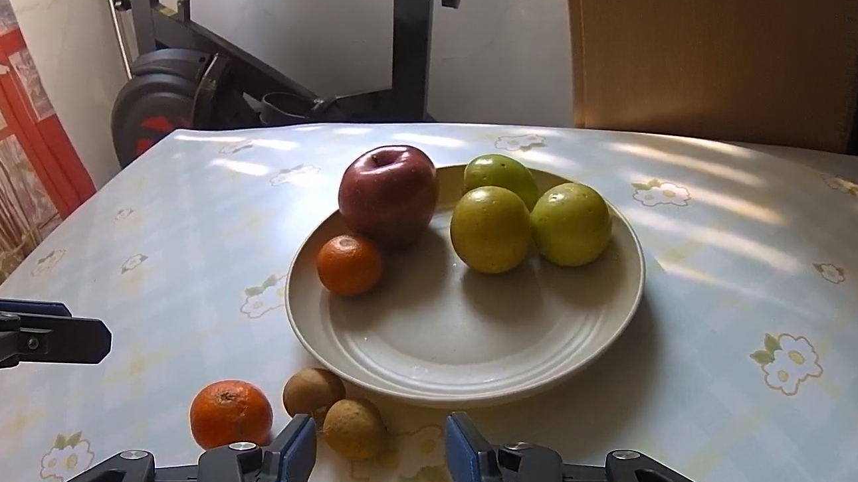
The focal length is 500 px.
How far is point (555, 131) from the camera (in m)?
0.42
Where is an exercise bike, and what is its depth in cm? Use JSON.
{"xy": [191, 78], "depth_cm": 90.1}
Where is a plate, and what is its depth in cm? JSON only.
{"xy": [442, 333], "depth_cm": 25.9}
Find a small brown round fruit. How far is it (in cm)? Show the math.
Pixel: (353, 429)
Endpoints: (340, 400), (366, 459)
Size in pixels = sqrt((366 - 340)^2 + (459 - 400)^2) = 64 px
True size: about 2.8 cm
Distance = focal length * true size / size in pixels = 500 * 2.8 / 64 = 21.9 cm
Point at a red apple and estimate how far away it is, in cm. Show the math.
Pixel: (387, 198)
Endpoints: (345, 170), (432, 213)
Size in pixels = sqrt((432 - 345)^2 + (213 - 170)^2) = 97 px
True size: about 5.8 cm
Distance = focal length * true size / size in pixels = 500 * 5.8 / 97 = 29.9 cm
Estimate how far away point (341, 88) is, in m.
1.15
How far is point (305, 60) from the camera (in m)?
1.12
